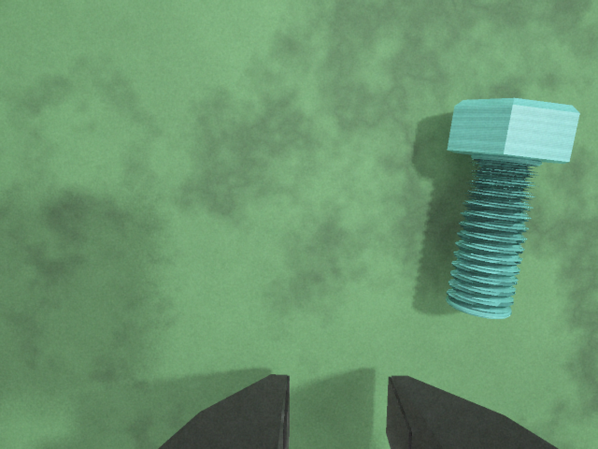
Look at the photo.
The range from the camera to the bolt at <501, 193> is 9.9 cm.
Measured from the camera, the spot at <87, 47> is 10.7 cm away.
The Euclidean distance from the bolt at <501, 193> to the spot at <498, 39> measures 4.2 cm.
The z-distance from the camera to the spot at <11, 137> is 11.0 cm.
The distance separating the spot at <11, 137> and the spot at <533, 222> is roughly 13.9 cm.
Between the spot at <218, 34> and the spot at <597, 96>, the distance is 9.9 cm.
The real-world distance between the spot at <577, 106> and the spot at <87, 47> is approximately 12.6 cm.
